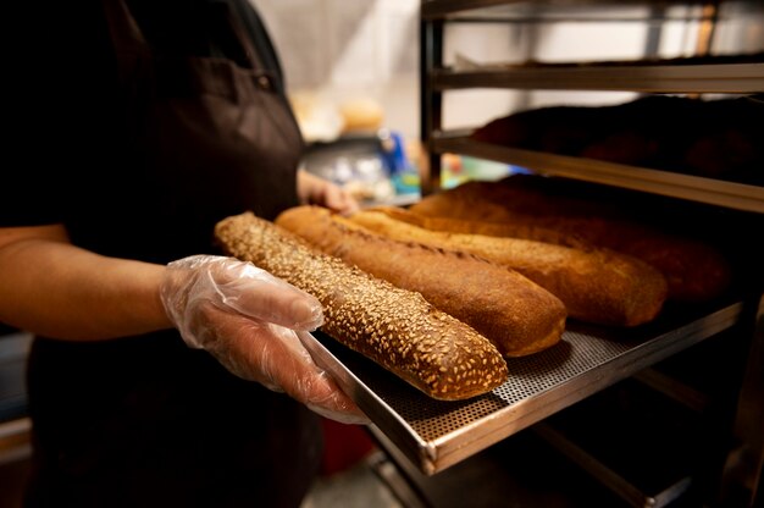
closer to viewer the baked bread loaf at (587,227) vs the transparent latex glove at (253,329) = transparent latex glove
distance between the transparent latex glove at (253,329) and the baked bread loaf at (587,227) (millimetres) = 315
